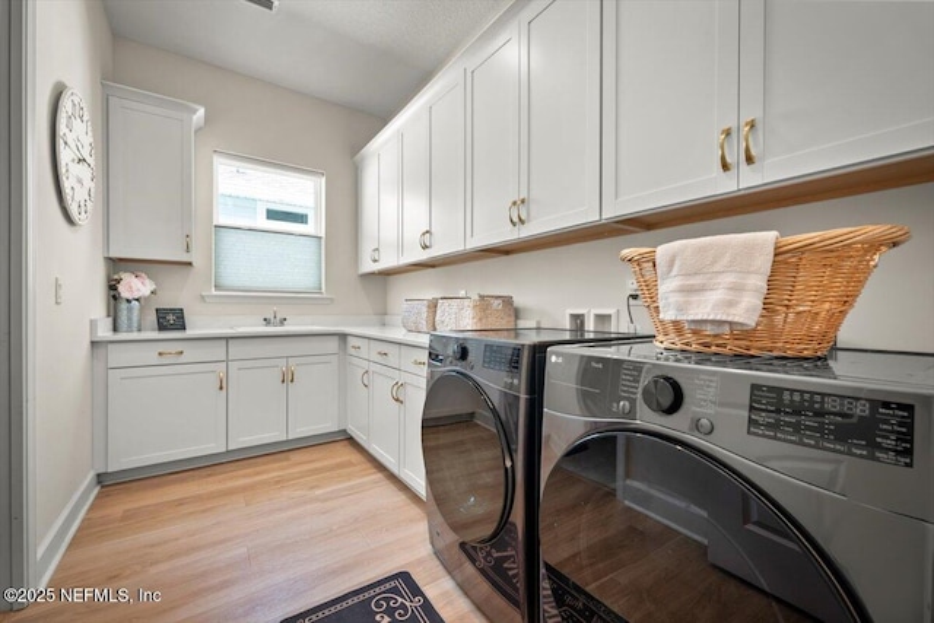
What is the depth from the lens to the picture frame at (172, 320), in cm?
282.0
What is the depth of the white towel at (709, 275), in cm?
84.1
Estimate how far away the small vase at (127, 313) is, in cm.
260.0
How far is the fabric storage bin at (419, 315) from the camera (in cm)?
263.8
